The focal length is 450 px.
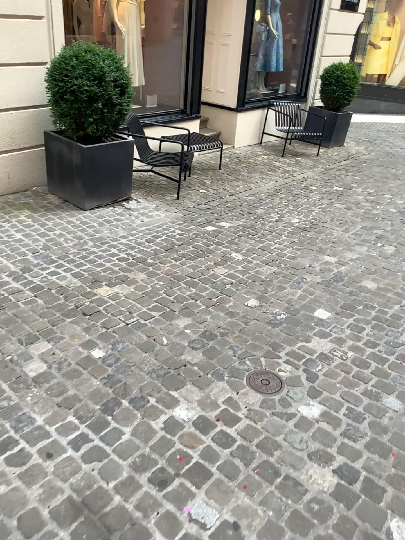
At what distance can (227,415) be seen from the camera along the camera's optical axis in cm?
197

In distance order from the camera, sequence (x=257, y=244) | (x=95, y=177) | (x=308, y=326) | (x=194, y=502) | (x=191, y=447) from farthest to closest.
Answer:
(x=95, y=177)
(x=257, y=244)
(x=308, y=326)
(x=191, y=447)
(x=194, y=502)

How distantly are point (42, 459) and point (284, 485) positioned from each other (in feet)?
3.04

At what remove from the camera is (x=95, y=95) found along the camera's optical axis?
389 centimetres

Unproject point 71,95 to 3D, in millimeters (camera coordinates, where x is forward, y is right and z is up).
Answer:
(3854, -1117, 1454)

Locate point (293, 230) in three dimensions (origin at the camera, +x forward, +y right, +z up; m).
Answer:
(4.16, 0.85, 0.32)

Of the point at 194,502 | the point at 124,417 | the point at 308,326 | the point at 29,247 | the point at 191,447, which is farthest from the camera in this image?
the point at 29,247

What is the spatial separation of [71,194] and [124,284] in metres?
1.62

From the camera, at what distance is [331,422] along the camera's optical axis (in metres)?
1.95

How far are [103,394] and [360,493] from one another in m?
1.14

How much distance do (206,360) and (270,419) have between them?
1.62ft

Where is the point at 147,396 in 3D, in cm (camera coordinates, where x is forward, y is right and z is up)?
(206, -25, -61)

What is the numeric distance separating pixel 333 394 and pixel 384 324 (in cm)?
80

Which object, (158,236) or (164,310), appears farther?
(158,236)

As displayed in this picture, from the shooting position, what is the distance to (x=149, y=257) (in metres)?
3.46

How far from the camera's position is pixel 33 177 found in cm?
448

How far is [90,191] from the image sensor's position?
426cm

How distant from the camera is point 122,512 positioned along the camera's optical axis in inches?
60.6

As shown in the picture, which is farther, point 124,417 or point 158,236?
point 158,236

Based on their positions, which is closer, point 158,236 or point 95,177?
point 158,236

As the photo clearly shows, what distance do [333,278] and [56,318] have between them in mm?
1924

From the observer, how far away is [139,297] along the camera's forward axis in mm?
2885

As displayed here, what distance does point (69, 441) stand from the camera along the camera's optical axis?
1.81 m
